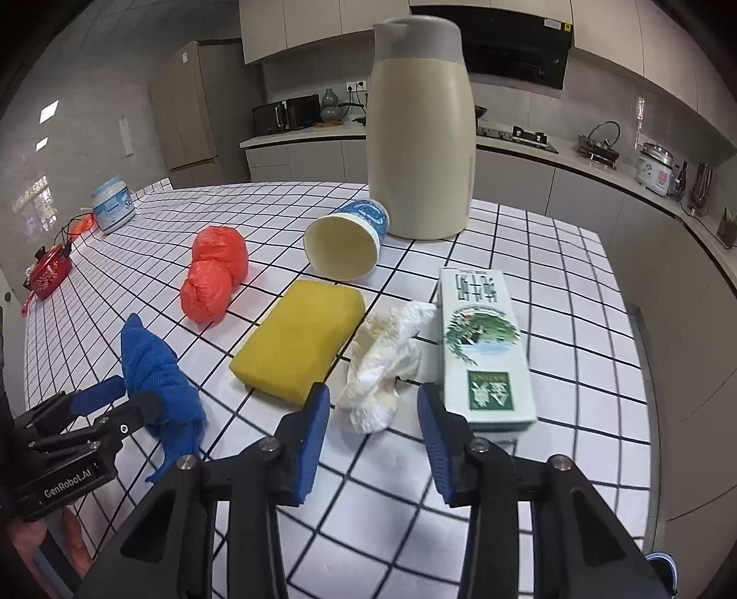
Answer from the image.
Input: From this vantage point, how far off is the crumpled tissue near column 384, row 364?
Output: 5.6 inches
Input: What's the 3D distance the crumpled tissue near column 384, row 364 to the table near column 576, row 368?
Output: 6.4 inches
Input: How much larger is the depth of the table near column 576, row 368 than that of point column 371, row 421?
Output: 1.6 inches
